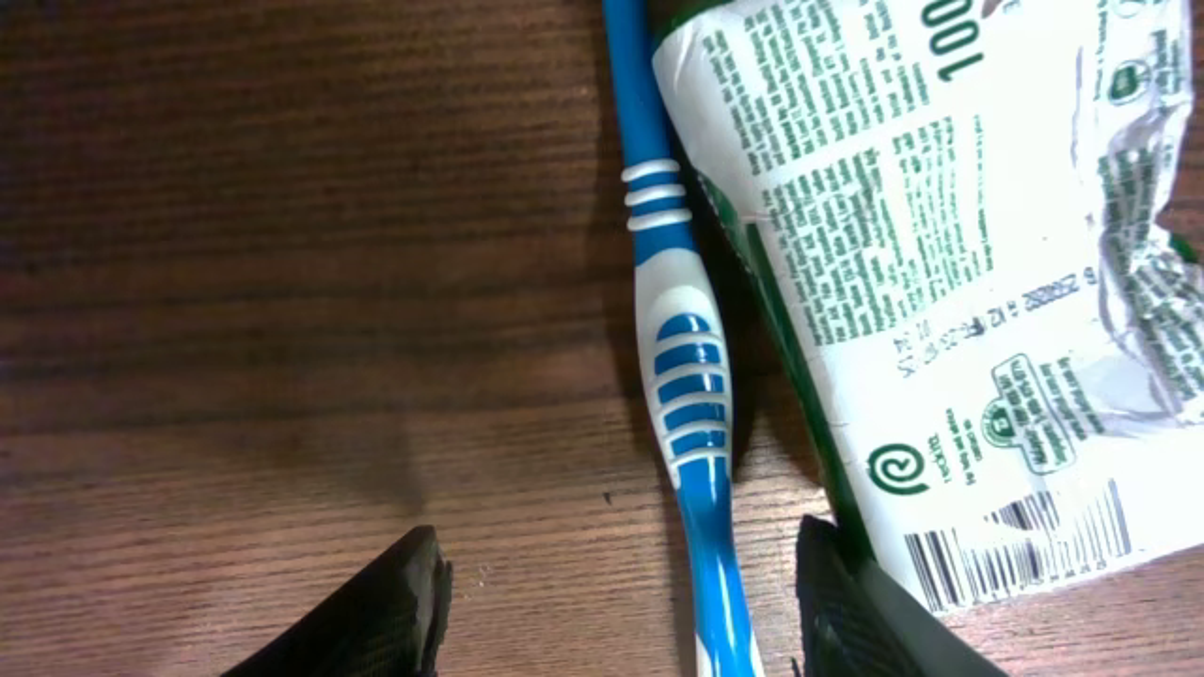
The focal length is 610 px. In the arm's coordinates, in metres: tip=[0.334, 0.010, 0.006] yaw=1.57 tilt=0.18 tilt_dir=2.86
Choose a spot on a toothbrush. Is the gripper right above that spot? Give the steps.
Toothbrush: at (680, 330)
Spot straight below the gripper: (591, 508)
Offset right in the picture ≈ 0.012 m
Offset up in the picture ≈ 0.036 m
Picture right, in the arm's axes = (cos(yaw), sin(yaw)) = (cos(1.57), sin(1.57)) = (0.001, 1.000)
Picture up, in the arm's axes = (-sin(yaw), cos(yaw)) = (-1.000, 0.001)
Move = offset right × picture right + offset up × picture up = 0.012 × (0.001, 1.000) + 0.036 × (-1.000, 0.001) = (-0.036, 0.012) m
Target = tip + move = (0.334, 0.010) + (-0.036, 0.012) = (0.298, 0.022) m
Length of the move = √((-0.036)² + 0.012²) = 0.038 m
Lined up (within 0.02 m)? 0.038 ≥ 0.02, so no
